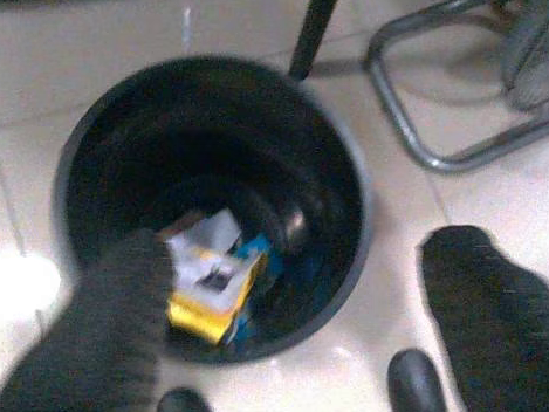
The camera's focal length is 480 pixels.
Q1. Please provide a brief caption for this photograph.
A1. A view from above shows discarded items lying inside a round container on a tiled floor.

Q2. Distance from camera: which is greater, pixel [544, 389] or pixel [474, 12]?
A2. pixel [474, 12]

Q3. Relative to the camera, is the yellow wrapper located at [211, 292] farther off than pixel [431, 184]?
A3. no

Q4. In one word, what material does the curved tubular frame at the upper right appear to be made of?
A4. Metal

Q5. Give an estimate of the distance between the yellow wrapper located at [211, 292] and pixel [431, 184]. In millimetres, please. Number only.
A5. 370

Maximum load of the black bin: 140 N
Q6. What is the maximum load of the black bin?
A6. 140 N

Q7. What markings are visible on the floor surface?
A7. The pale floor is marked by thin, straight lines where the tiles meet.

